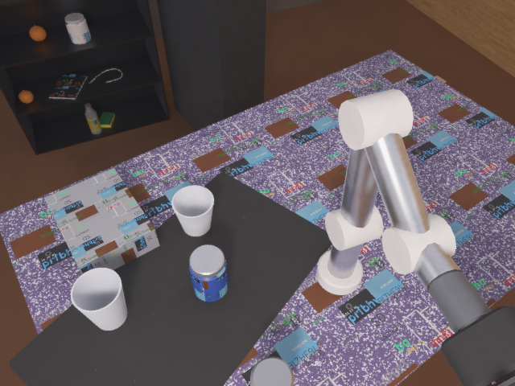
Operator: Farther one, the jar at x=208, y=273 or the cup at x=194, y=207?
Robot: the cup
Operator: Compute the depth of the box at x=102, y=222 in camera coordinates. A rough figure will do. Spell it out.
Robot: ninety centimetres
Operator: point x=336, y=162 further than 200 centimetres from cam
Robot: no
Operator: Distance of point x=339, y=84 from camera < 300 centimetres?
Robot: yes
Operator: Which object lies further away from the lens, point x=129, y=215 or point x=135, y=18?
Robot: point x=135, y=18
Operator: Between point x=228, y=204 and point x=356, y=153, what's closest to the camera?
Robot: point x=356, y=153
